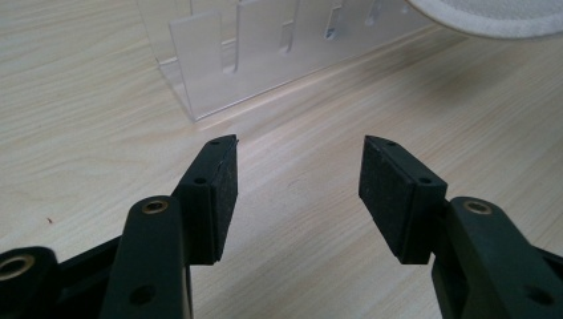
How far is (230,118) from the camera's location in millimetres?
191

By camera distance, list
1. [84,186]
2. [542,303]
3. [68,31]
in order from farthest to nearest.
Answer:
[68,31], [84,186], [542,303]

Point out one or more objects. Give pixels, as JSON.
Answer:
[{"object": "clear plastic rack", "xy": [266, 45]}]

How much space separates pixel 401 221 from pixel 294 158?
0.103 metres

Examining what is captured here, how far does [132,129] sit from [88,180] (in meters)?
0.040

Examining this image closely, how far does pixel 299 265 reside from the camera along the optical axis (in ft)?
0.468

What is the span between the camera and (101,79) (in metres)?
0.203

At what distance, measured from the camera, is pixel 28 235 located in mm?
141

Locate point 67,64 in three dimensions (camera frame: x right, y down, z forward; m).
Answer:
(-0.157, -0.070, 0.209)

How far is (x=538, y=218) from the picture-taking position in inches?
6.57

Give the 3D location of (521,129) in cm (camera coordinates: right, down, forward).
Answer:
(17.3, -2.2, 20.6)

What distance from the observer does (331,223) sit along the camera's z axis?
0.156m

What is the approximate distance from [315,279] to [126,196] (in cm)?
10.9

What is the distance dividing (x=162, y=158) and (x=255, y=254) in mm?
79

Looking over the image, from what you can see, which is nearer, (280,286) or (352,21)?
(280,286)

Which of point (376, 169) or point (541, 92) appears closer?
point (376, 169)

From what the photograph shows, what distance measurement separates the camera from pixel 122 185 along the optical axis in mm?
159

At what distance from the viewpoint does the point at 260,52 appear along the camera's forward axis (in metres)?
0.173
